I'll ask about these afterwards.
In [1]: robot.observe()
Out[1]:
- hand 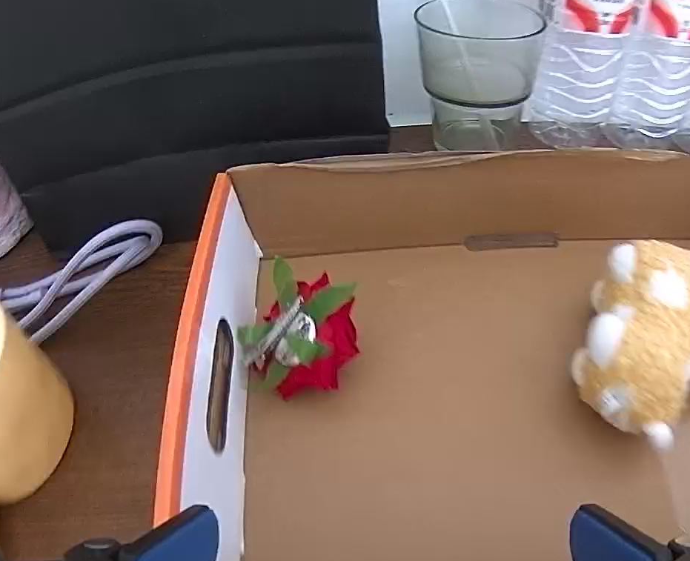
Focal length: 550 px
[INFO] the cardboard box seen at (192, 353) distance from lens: 22.2 cm.
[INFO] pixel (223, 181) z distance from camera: 28.9 cm.
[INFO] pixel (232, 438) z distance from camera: 24.7 cm.
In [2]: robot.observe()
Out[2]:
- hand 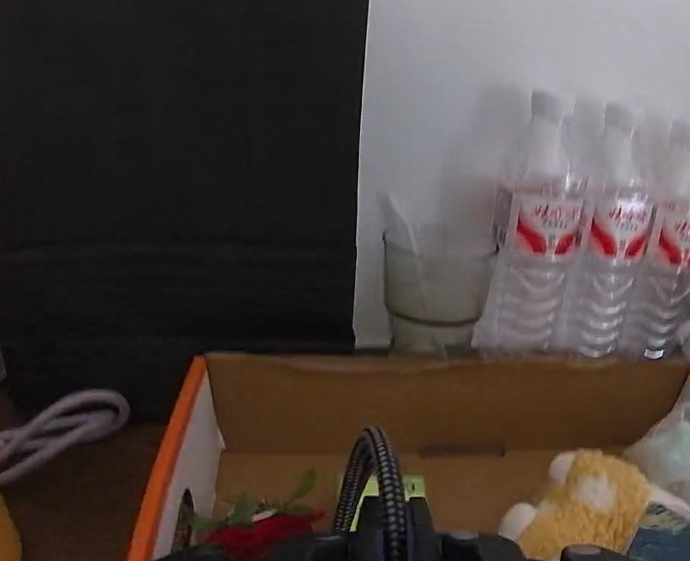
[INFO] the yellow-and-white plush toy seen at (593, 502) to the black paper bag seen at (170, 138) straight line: 29.6 cm.
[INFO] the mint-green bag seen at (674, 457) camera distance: 25.5 cm.
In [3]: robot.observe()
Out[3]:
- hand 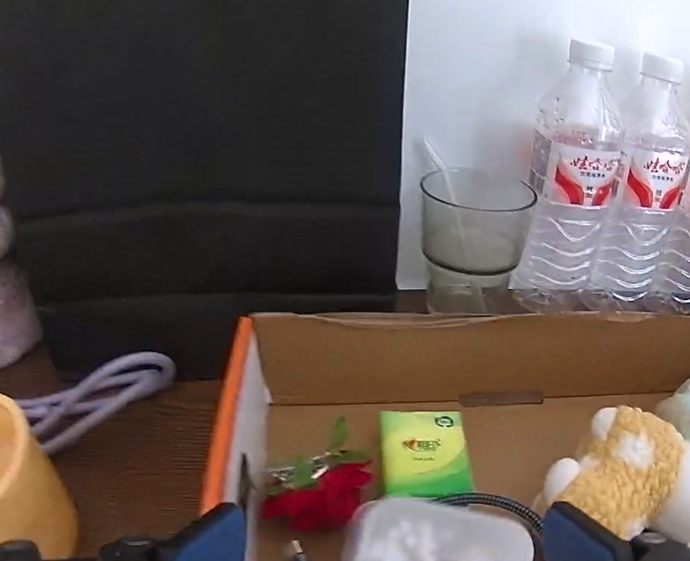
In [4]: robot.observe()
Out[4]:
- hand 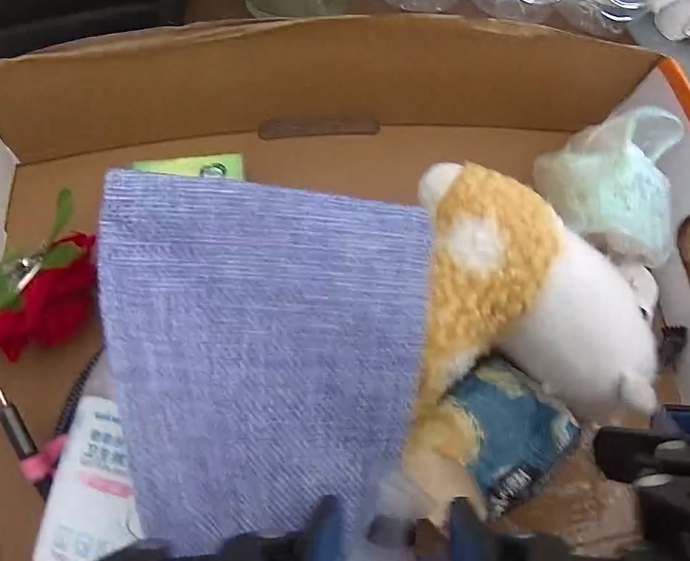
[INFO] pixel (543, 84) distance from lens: 24.8 cm.
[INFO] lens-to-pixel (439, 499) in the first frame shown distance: 23.5 cm.
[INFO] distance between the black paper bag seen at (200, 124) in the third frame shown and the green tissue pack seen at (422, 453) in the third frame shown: 22.4 cm.
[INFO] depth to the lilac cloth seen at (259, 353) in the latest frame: 15.5 cm.
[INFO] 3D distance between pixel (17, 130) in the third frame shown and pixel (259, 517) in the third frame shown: 27.4 cm.
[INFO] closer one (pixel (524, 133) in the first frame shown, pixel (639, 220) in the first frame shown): Pixel (639, 220) in the first frame shown.
